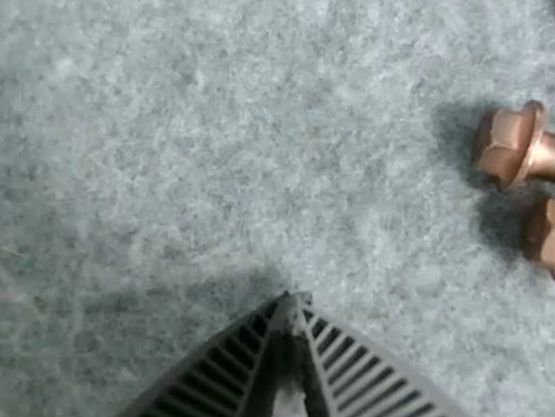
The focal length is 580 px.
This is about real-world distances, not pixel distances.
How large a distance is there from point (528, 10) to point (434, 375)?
0.286 ft

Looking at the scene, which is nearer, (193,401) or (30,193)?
(193,401)

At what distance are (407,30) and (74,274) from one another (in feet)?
0.33

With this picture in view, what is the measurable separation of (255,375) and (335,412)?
0.060 ft

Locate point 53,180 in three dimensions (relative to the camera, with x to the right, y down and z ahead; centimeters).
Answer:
(-5.6, -0.7, 14.9)

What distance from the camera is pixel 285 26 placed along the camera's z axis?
142 mm

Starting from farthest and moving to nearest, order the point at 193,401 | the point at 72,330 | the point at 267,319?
the point at 72,330 → the point at 267,319 → the point at 193,401

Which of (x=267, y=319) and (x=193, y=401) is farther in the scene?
(x=267, y=319)

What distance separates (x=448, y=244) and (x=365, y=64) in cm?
4.7

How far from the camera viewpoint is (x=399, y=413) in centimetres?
9.0

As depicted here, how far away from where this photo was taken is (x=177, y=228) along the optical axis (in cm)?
14.2

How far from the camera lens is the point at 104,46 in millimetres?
149

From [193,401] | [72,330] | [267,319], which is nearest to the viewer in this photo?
[193,401]

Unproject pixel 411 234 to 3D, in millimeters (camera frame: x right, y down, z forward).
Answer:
(31, 6, 132)

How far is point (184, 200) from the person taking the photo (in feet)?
0.47

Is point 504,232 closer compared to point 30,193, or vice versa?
point 504,232

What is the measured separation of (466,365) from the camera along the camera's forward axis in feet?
0.42

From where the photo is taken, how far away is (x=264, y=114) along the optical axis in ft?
0.46

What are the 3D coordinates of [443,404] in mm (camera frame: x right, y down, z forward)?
(27, 32, 91)

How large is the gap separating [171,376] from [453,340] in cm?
6.4

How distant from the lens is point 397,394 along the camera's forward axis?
9.5 cm

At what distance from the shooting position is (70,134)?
5.86 inches

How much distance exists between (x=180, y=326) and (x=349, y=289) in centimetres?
4.2
